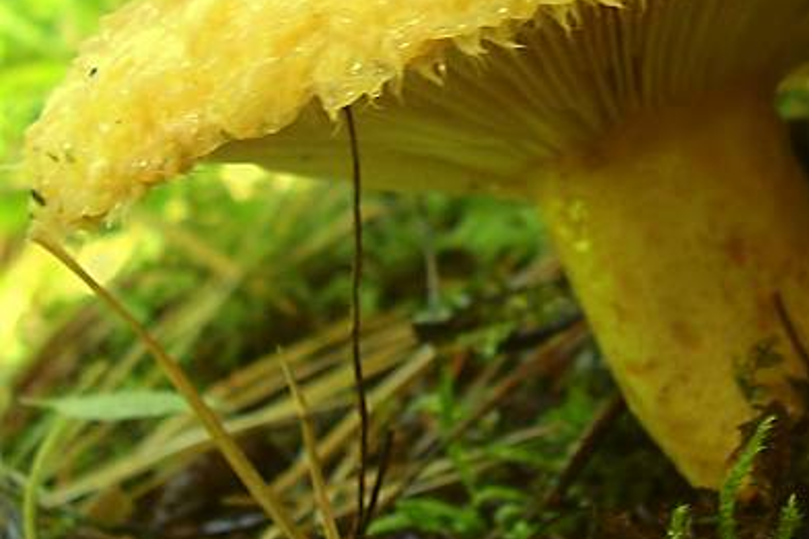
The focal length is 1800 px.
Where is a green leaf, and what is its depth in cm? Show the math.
Pixel: (116, 406)
Endpoints: (25, 402), (186, 404)
Size in the image = √((186 - 25)² + (404 - 402)²) = 161 px
True size ≈ 1.7 cm
Depth = focal length × true size / size in the image = 1800 × 1.7 / 161 = 19.0 cm
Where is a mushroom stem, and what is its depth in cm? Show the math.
Pixel: (709, 270)
Endpoints: (639, 118), (787, 406)
Size in the image = √((787 - 639)² + (406 - 118)²) = 324 px
True size ≈ 3.1 cm
Depth = focal length × true size / size in the image = 1800 × 3.1 / 324 = 17.2 cm
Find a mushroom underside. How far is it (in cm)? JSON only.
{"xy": [672, 54], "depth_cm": 16.8}
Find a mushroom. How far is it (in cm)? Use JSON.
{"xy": [610, 33], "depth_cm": 16.0}
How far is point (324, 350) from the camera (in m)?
0.240
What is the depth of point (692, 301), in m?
0.174
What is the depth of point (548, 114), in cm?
17.0
